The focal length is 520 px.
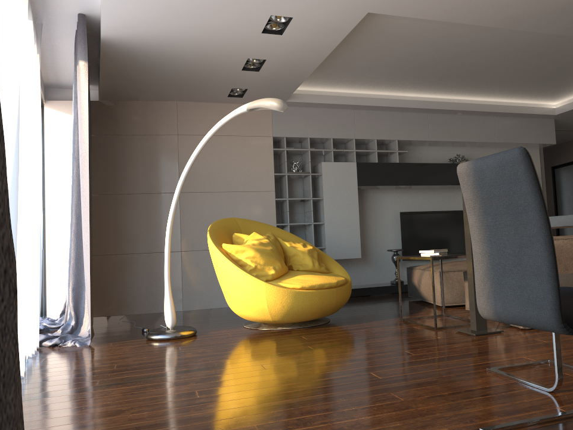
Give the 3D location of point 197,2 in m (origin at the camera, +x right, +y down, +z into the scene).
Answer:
(-0.65, -1.55, 3.88)

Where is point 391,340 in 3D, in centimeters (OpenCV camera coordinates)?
(74, 89, 367)

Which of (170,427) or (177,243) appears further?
(177,243)

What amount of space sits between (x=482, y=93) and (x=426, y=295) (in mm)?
3232

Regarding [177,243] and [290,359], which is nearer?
[290,359]

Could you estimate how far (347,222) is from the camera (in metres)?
6.89

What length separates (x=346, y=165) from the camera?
6939mm

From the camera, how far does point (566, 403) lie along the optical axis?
6.75ft

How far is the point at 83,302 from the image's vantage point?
15.2 feet

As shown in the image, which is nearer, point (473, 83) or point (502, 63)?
point (502, 63)

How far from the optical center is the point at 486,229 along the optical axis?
1739mm

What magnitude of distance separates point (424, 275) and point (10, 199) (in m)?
4.02

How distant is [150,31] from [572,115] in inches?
253

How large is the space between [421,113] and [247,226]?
3431 mm

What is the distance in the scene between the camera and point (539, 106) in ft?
25.3

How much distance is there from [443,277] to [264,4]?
3.04m

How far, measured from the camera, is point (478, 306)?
1830mm

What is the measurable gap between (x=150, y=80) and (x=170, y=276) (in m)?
2.23

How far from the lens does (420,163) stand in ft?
23.7

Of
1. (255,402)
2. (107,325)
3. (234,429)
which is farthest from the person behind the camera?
(107,325)

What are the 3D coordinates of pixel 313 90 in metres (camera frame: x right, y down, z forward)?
(0.35, -1.61, 6.78)

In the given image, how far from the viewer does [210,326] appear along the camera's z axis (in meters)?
4.91

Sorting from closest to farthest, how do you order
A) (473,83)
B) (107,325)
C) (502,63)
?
(107,325) → (502,63) → (473,83)
